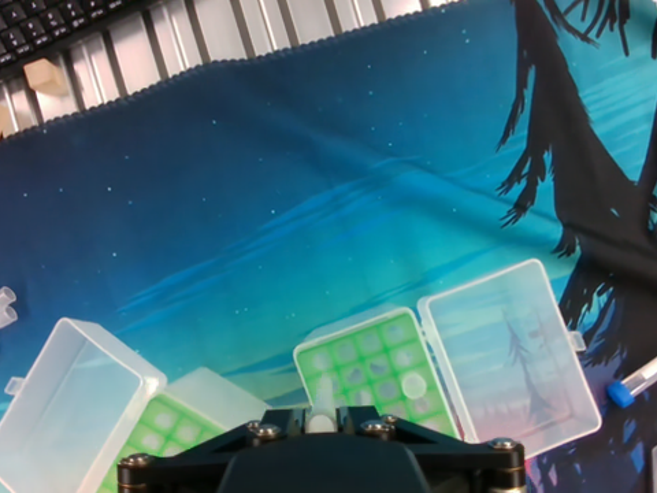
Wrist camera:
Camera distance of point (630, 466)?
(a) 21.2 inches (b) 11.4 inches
a
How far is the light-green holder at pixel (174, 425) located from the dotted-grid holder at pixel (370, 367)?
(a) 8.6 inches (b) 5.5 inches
b
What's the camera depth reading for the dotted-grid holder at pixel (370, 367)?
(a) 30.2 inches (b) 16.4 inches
b
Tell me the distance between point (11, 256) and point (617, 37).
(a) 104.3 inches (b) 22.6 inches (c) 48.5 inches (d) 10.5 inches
b
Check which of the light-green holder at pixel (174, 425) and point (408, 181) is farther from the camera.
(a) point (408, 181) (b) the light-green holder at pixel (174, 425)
a
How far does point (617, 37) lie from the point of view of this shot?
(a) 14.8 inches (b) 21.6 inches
b
